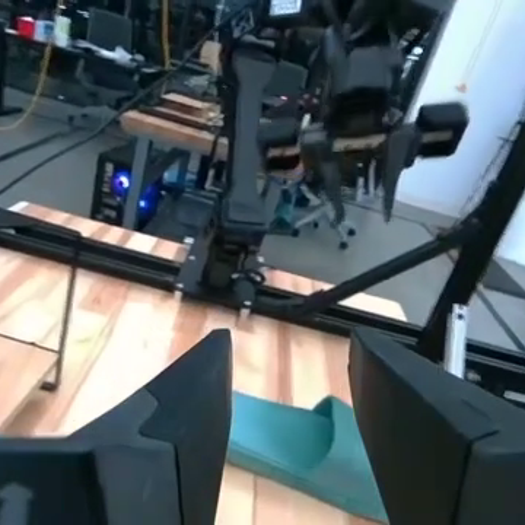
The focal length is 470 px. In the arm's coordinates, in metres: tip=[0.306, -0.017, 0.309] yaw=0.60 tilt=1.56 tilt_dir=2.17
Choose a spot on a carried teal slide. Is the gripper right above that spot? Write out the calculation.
Carried teal slide: at (298, 445)
Spot straight below the gripper: below the picture
Gap right in the picture: about 0.114 m
Gap up in the picture: about 0.292 m
Picture right, in the arm's axes = (cos(yaw), sin(yaw)) = (cos(0.60), sin(0.60)) = (0.825, 0.565)
Picture up, in the arm's axes = (-sin(yaw), cos(yaw)) = (-0.565, 0.825)
Move = gap right * picture right + gap up * picture up = 0.114 * (0.825, 0.565) + 0.292 * (-0.565, 0.825) = (-0.071, 0.305) m
Goal = tip + move = (0.306, -0.017) + (-0.071, 0.305) = (0.235, 0.288) m
Distance to move = sqrt((-0.071)^2 + 0.305^2) = 0.313 m
Lined up (within 0.02 m)? 0.313 >= 0.02, so no
